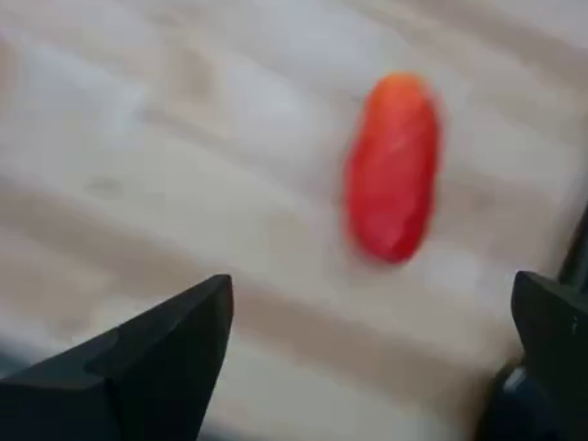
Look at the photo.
what is distance of the surface at column 258, row 253 to the camera
Tell me briefly.
=> 29.8 centimetres or so.
From this vantage point, how far off is the surface at column 325, row 257? Tell me briefly.
=> Roughly 29.7 centimetres from the viewpoint.
Please report the distance between the lens and the surface at column 7, row 262. Tell me briefly.
=> About 30.0 centimetres.
the camera and the surface at column 239, row 315 more than 40 centimetres apart?
=> no
